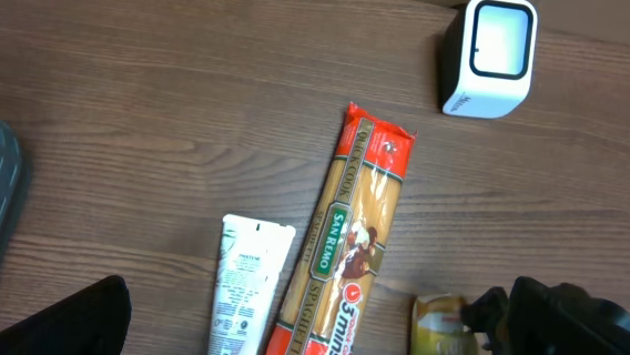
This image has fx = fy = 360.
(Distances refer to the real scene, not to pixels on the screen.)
range the spot at pixel x=7, y=122 to the spot at pixel x=121, y=150 - 122 mm.
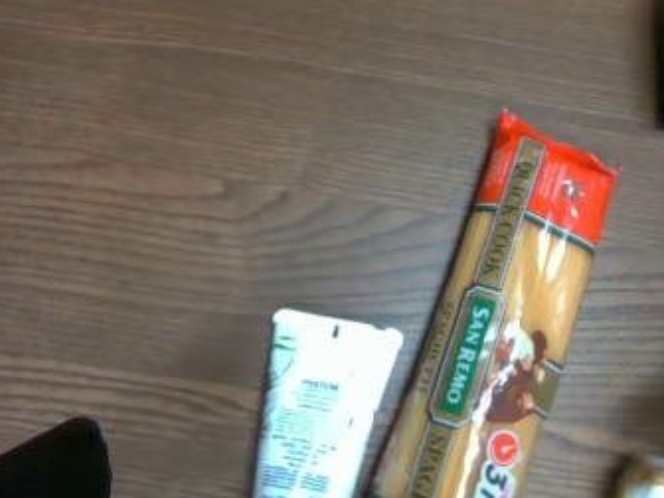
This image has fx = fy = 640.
range the spot at pixel x=208, y=467 to the spot at pixel x=583, y=113 - 331 mm.
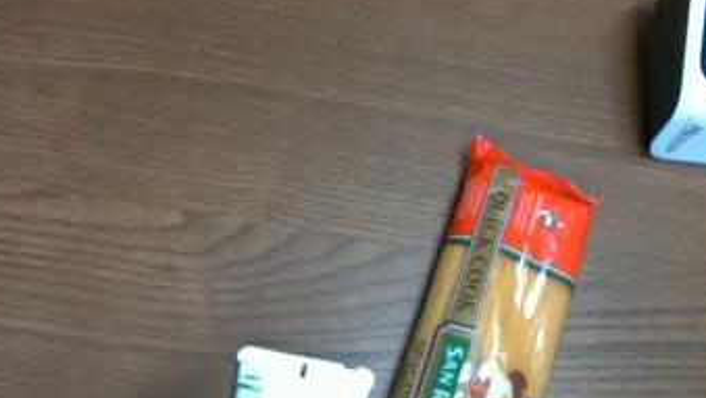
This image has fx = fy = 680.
range the spot at pixel x=221, y=165 to the spot at pixel x=696, y=284 - 312 mm.
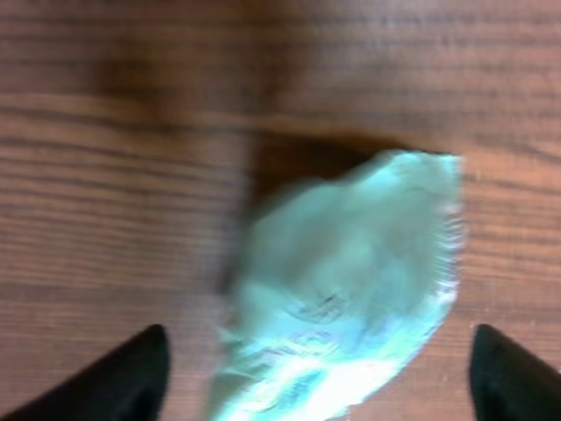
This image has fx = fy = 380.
range the spot at pixel x=89, y=66 to the spot at pixel x=354, y=159 - 82 mm.
